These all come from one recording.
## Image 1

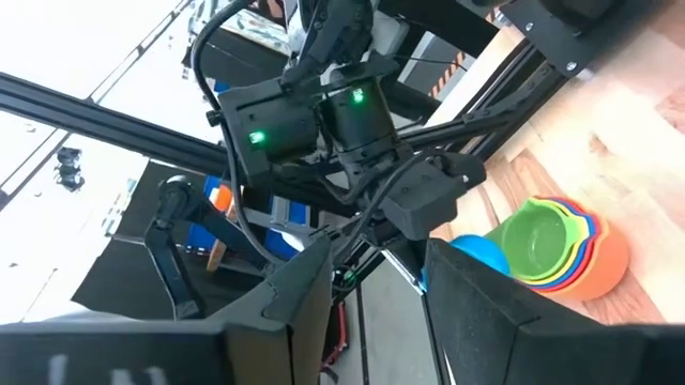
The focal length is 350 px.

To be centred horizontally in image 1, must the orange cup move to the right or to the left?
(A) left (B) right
(A) left

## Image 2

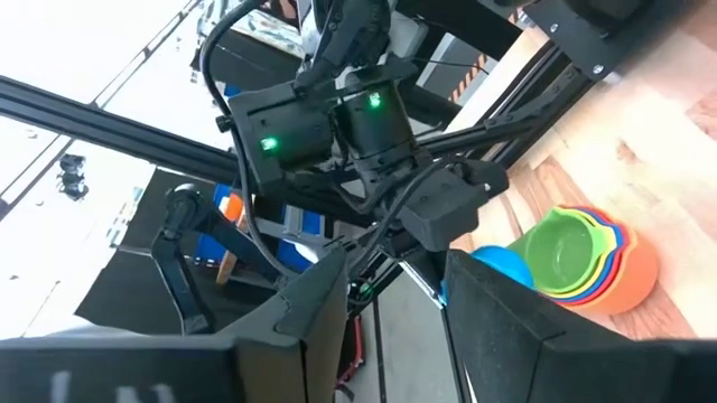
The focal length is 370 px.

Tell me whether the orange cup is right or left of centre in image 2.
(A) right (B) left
(A) right

